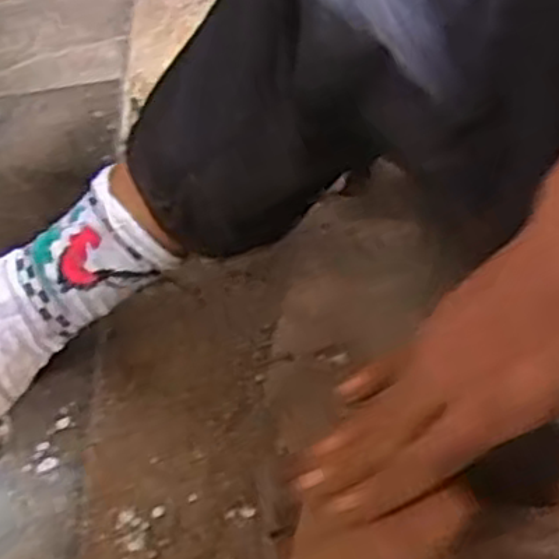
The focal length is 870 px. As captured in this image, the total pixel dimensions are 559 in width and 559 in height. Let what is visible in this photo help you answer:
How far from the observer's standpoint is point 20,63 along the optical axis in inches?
37.17

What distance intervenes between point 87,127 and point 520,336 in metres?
0.606

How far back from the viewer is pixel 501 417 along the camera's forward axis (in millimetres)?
379

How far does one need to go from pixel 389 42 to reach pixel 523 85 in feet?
0.268

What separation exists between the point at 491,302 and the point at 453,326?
0.079 ft

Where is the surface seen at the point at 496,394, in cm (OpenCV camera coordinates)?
(9.4, 4.8, 38.2)

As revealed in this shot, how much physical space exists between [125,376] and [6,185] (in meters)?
0.243

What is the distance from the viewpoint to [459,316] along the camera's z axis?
0.411 metres

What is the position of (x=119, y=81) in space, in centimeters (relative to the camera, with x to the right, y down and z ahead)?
(-17.1, -21.3, 92.3)

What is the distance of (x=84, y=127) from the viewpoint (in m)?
0.878

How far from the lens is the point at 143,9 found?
96.4cm

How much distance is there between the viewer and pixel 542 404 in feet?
1.209

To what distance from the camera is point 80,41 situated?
3.124 ft

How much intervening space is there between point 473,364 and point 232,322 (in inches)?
15.58

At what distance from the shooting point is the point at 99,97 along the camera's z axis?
908 mm

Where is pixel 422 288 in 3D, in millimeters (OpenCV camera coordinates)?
(86, 4, 523)

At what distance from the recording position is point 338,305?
540 millimetres
